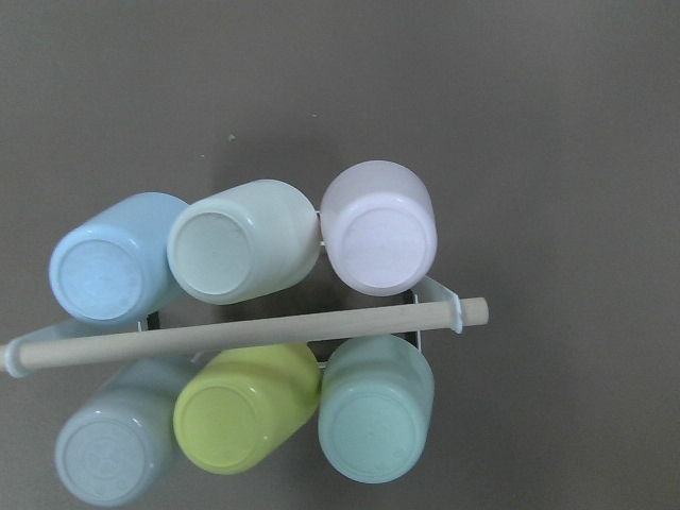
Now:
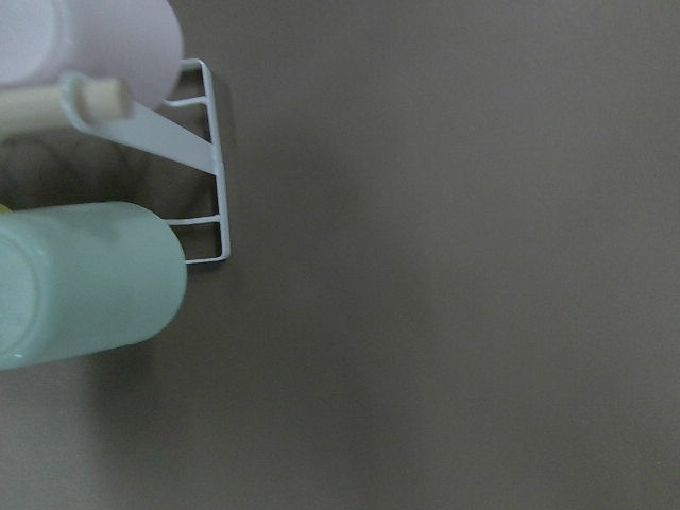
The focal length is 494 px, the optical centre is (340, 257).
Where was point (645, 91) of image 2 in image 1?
out of view
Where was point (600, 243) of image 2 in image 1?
out of view
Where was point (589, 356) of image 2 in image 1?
out of view
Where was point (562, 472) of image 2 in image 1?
out of view
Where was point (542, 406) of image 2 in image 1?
out of view
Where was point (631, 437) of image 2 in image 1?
out of view
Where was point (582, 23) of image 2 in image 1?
out of view
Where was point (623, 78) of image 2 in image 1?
out of view
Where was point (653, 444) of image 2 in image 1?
out of view
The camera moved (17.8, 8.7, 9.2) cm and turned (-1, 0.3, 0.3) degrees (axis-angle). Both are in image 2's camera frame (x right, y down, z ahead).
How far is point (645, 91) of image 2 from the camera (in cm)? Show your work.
Match in image 1: out of view, so can't triangulate
Depth: about 32.5 cm
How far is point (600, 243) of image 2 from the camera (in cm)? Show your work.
Match in image 1: out of view, so can't triangulate
Depth: about 33.0 cm
